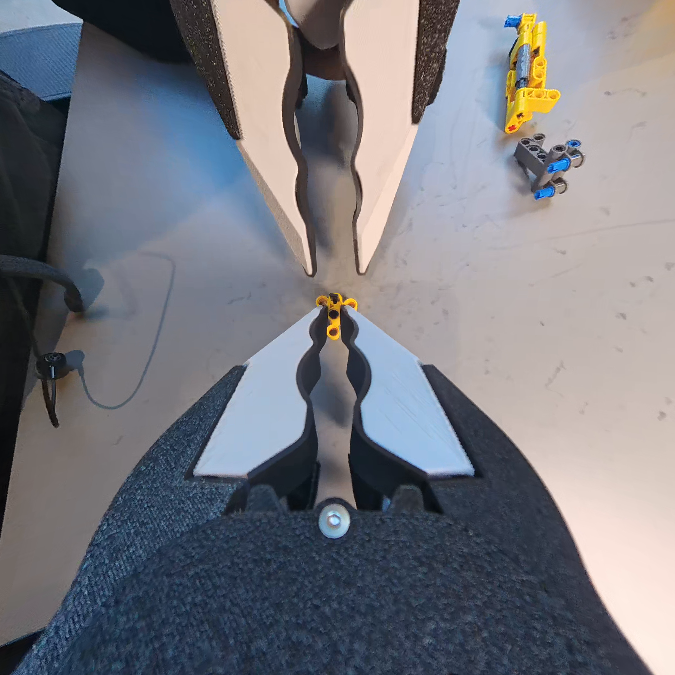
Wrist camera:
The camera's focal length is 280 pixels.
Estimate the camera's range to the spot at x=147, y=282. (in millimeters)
178 mm
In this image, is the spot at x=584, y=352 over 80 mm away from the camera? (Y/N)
Y
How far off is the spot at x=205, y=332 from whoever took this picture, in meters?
0.171 m
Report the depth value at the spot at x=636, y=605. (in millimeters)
135 mm
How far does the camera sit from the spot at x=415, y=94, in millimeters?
102 mm
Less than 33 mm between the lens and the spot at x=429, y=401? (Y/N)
N
